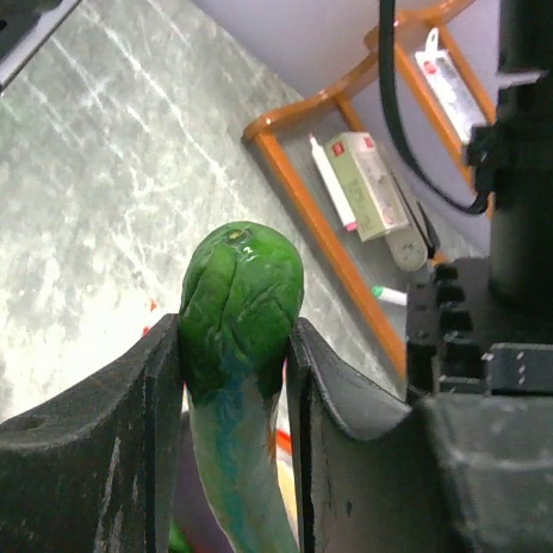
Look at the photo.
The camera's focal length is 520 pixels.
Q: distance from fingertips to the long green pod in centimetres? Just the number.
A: 3.2
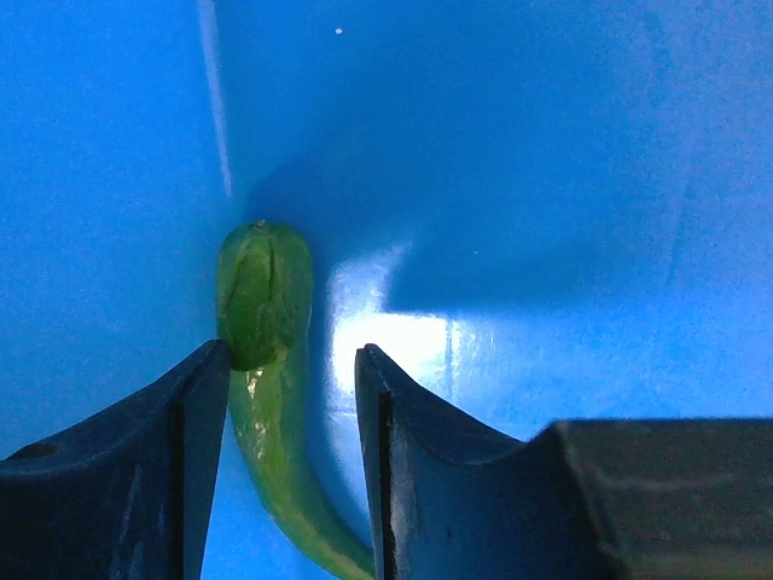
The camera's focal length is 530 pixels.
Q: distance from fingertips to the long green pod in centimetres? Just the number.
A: 2.9
